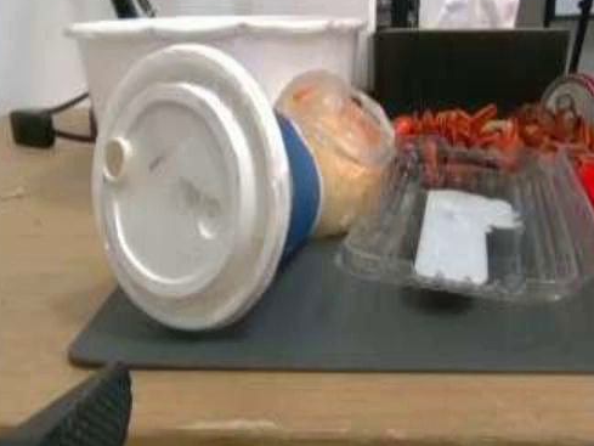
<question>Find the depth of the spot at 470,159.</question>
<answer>~40.4 centimeters</answer>
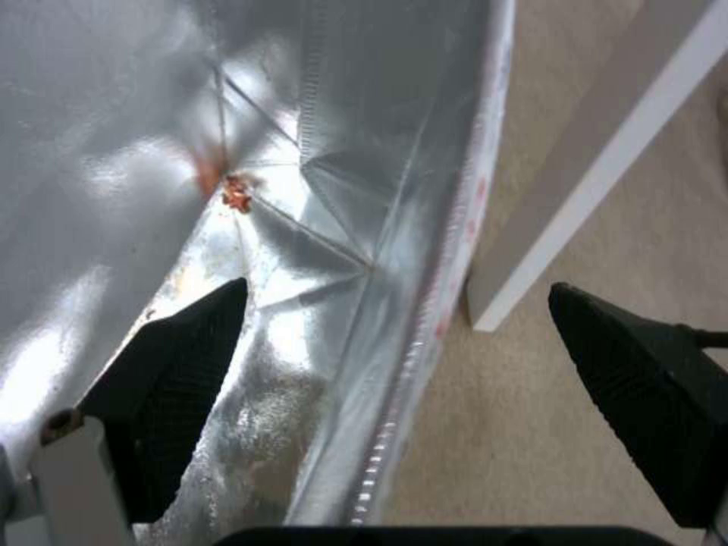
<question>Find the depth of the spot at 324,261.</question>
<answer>~39.6 centimeters</answer>
